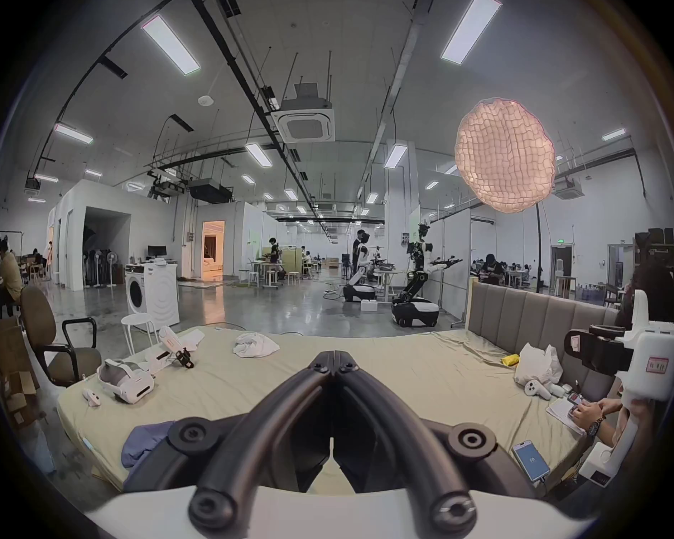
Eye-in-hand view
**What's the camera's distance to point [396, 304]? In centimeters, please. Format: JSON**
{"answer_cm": 287.2}

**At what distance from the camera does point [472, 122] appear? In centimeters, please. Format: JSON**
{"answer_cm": 97.9}

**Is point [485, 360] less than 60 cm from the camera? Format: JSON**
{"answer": false}

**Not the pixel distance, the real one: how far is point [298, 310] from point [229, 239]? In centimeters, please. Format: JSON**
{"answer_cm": 465.3}

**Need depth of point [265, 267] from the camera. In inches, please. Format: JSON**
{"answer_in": 251.1}

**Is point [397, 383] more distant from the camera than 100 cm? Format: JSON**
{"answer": false}

